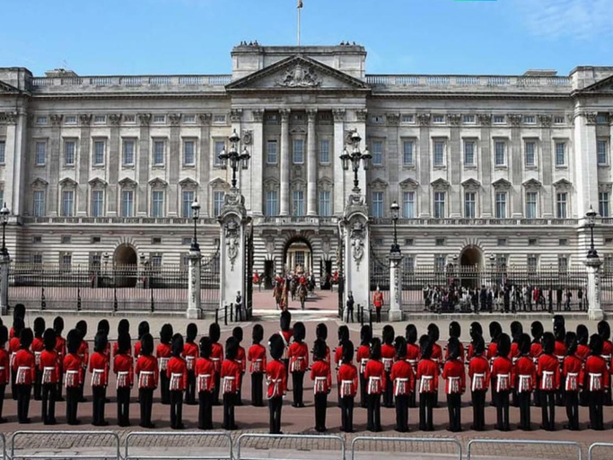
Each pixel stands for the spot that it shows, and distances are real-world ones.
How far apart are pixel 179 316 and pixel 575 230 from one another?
40061mm

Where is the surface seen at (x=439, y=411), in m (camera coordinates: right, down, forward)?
(2.52, 3.45, 10.94)

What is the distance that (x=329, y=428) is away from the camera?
9701 mm

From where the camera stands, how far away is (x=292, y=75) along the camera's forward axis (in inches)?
2002

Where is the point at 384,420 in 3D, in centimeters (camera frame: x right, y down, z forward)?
(140, 339, 1029)

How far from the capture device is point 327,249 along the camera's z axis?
49.7 m

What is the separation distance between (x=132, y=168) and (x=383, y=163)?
23.0 m

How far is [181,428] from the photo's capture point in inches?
374

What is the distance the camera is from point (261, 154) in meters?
50.7

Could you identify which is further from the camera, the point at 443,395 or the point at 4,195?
the point at 4,195

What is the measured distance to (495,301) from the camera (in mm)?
29350

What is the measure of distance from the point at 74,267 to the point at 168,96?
1725 centimetres

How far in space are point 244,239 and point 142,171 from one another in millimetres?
30547

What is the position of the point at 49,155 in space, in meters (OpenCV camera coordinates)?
(-23.65, -6.82, 52.63)

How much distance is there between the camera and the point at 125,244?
170 ft

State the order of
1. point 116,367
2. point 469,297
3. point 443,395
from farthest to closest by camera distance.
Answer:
point 469,297 → point 443,395 → point 116,367

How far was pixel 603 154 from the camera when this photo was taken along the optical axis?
51.8 m

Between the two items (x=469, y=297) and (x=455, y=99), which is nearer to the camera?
(x=469, y=297)

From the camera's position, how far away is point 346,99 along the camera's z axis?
5077cm

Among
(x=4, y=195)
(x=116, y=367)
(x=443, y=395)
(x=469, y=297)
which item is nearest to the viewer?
(x=116, y=367)

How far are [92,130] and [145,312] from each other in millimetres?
32730

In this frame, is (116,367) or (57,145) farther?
(57,145)

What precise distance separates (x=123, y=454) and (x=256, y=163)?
143ft
